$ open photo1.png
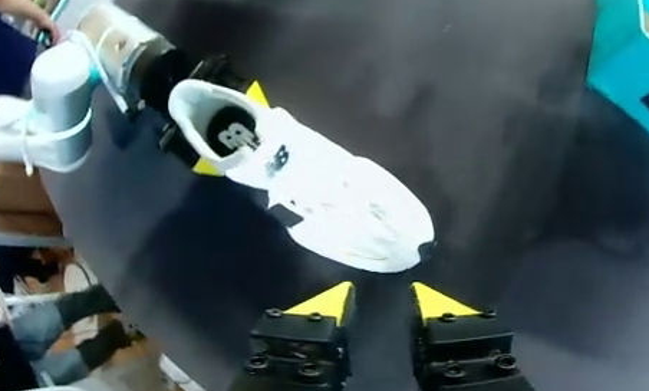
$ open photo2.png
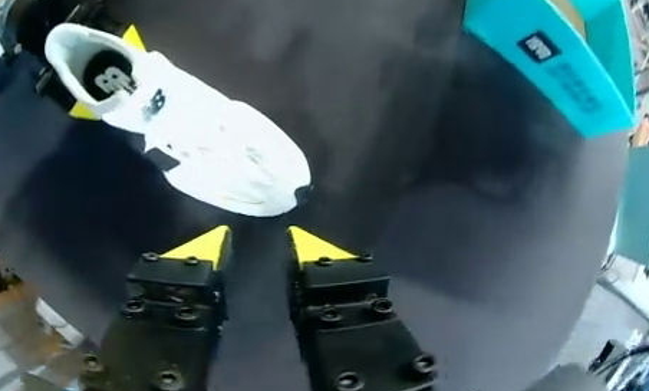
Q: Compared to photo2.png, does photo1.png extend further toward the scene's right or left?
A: left
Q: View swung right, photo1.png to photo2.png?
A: yes
